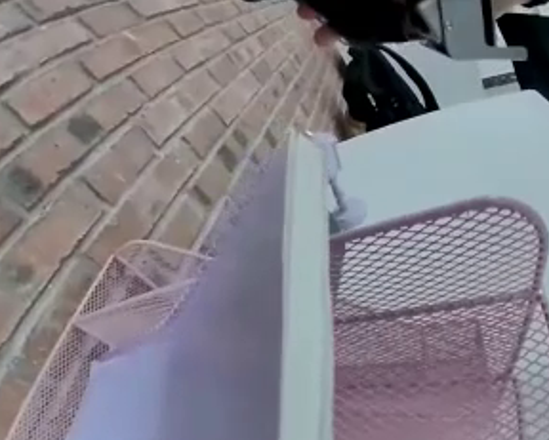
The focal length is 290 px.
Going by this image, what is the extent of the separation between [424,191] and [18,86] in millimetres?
637

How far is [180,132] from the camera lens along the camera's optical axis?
0.439 meters

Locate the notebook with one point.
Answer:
[271,402]

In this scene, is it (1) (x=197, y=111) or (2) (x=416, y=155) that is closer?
(1) (x=197, y=111)

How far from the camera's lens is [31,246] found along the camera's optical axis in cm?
21.5

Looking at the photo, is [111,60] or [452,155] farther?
[452,155]

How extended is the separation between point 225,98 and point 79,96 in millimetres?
310

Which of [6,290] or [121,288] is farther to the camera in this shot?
[121,288]

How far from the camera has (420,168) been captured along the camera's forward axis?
2.032ft

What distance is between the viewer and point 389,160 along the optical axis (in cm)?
69.5

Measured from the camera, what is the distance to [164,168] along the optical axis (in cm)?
39.0

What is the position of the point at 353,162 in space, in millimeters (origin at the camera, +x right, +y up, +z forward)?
(197, 147, 760)

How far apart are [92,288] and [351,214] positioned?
18.25 inches

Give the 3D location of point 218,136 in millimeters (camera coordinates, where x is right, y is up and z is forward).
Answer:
(-94, 149, 516)

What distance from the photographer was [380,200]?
23.49 inches

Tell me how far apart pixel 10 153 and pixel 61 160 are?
55mm

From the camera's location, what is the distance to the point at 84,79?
1.054 feet

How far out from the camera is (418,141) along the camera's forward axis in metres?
0.700
